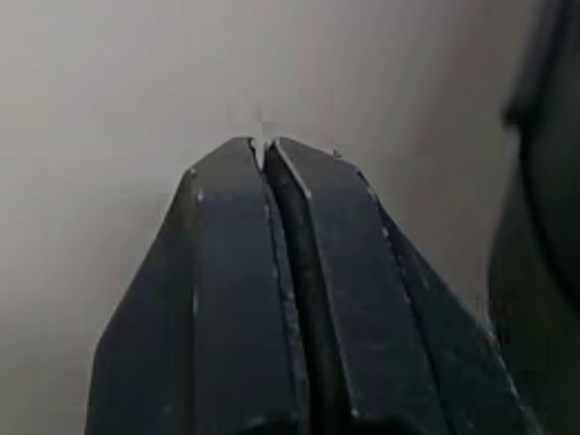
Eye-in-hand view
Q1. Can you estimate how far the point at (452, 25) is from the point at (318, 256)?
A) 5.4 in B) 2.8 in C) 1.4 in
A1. B

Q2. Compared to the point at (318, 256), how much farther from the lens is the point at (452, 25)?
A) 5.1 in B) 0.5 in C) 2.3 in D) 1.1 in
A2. C

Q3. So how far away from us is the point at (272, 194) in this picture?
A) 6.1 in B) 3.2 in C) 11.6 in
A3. B

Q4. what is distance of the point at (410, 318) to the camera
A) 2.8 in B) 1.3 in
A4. A

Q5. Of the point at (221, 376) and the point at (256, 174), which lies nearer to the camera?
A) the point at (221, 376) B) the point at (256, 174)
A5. A

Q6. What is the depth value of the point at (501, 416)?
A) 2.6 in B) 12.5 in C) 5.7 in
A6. A

